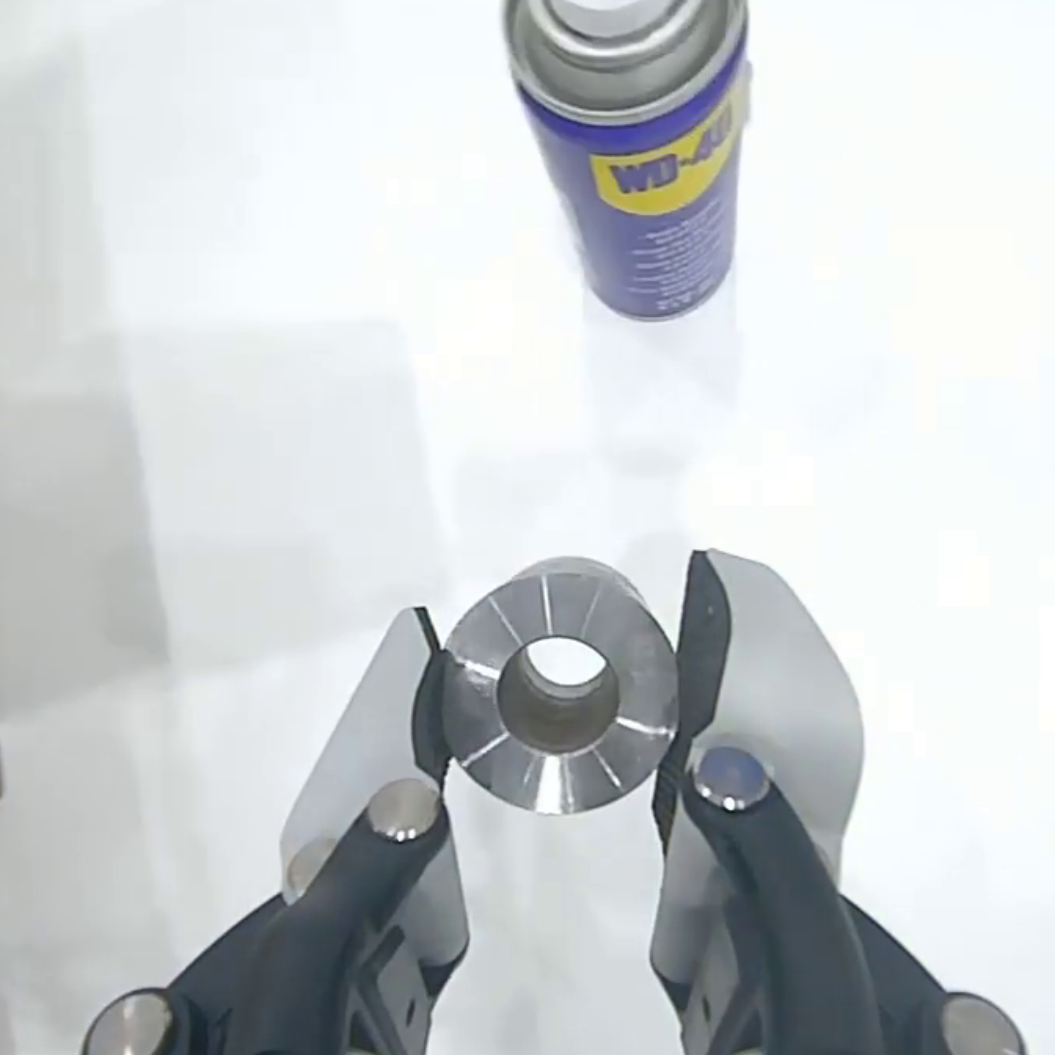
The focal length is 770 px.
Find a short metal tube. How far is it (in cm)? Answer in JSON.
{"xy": [558, 776], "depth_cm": 10.7}
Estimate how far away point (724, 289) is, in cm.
21.9
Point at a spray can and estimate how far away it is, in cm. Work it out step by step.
Pixel: (636, 98)
Edges: (515, 84), (749, 84)
Size in the image = 749 - 515 = 234 px
Real size ≈ 4.3 cm
Distance from the camera = focal length × real size / size in the image = 770 × 4.3 / 234 = 14.1 cm
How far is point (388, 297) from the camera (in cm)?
23.6
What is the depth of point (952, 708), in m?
0.206
